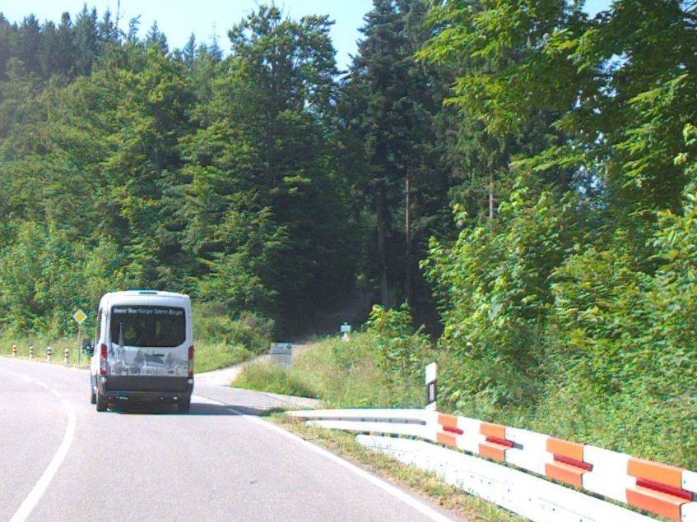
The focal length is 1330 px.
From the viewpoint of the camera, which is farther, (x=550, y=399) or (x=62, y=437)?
(x=62, y=437)

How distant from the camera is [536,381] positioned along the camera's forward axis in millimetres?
18117

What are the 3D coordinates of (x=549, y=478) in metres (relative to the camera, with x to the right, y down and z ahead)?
(1.66, 1.73, 11.19)

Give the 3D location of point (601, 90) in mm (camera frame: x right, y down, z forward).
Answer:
(3757, -2435, 20626)

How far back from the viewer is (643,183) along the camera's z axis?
57.8 ft

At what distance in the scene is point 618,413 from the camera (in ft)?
47.9

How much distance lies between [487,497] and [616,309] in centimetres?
520

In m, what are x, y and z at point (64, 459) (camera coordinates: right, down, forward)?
(-3.58, 2.39, 16.47)

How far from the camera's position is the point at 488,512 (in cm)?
1161

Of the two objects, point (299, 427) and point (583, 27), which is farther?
point (299, 427)

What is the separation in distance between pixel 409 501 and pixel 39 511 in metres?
3.55

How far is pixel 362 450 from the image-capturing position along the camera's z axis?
706 inches

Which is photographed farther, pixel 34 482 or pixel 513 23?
pixel 513 23

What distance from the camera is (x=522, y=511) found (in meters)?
11.6

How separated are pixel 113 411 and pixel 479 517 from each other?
55.5 ft

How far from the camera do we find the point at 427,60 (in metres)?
19.3

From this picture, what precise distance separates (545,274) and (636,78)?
2.97m

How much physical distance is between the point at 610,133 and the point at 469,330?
396 centimetres

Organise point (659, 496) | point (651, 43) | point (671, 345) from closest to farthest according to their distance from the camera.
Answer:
point (659, 496)
point (671, 345)
point (651, 43)

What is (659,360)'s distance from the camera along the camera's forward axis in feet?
47.4

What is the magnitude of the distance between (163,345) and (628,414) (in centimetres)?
1371

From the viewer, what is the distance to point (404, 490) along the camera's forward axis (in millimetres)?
13579

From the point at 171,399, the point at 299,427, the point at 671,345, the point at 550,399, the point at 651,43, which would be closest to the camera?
the point at 671,345
